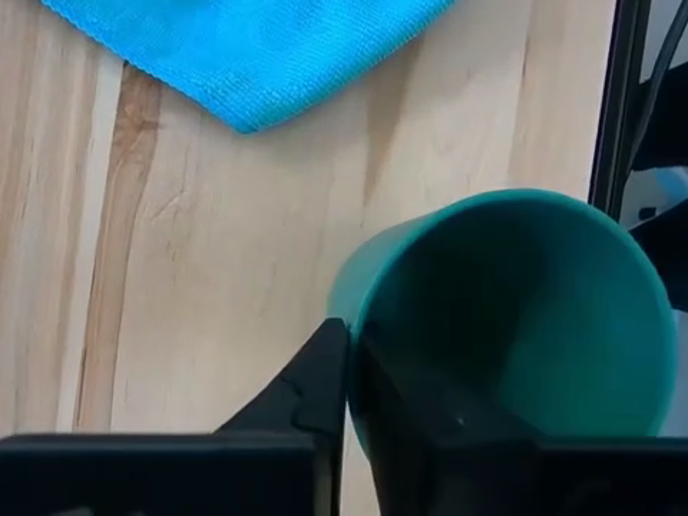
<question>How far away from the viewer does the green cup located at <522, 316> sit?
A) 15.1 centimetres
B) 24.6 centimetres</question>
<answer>A)</answer>
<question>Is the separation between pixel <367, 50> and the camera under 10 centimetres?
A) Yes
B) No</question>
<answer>B)</answer>
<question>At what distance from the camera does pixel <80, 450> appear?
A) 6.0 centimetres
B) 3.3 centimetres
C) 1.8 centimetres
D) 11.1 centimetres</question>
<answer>B)</answer>
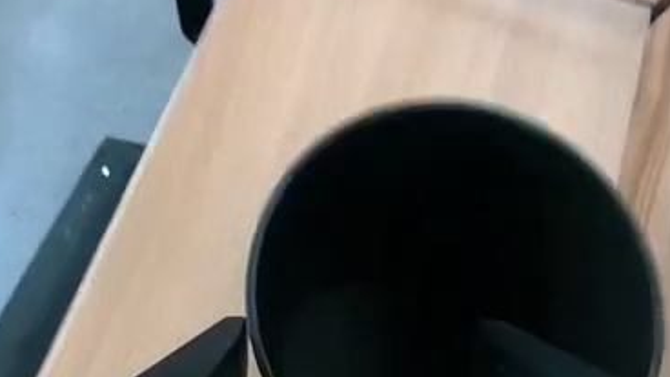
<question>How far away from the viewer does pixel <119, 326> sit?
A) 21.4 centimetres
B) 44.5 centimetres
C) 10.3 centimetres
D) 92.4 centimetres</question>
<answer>A)</answer>
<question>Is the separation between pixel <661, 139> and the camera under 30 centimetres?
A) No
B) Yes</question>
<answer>A)</answer>
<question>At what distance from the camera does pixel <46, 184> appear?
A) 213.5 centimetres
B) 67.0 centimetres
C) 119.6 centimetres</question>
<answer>C)</answer>
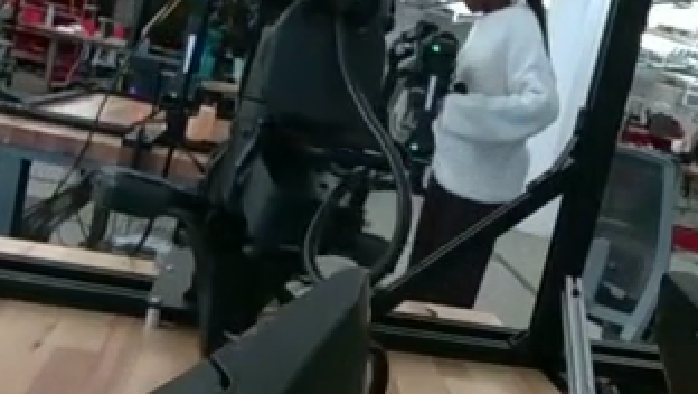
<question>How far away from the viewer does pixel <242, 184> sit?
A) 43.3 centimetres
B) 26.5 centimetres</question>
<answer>A)</answer>
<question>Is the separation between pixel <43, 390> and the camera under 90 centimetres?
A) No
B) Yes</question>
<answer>B)</answer>
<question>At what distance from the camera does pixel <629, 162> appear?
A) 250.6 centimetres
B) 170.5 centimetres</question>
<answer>A)</answer>
